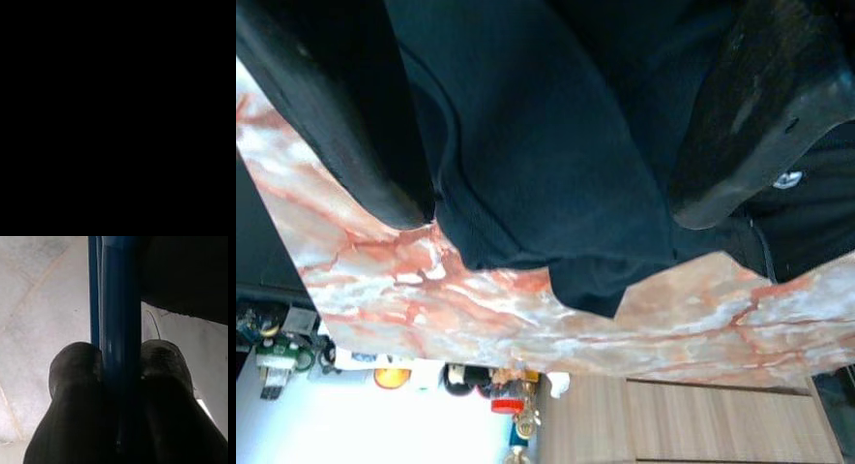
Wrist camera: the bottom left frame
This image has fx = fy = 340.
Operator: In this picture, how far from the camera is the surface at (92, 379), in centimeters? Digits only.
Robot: 7.6
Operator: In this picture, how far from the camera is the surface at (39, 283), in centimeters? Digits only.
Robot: 55.8
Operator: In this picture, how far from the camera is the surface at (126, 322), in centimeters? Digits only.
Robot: 7.2
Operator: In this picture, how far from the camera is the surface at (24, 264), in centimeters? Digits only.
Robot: 55.1
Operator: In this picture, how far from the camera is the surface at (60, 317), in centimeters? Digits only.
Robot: 57.2
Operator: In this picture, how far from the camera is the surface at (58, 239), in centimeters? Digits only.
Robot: 54.4
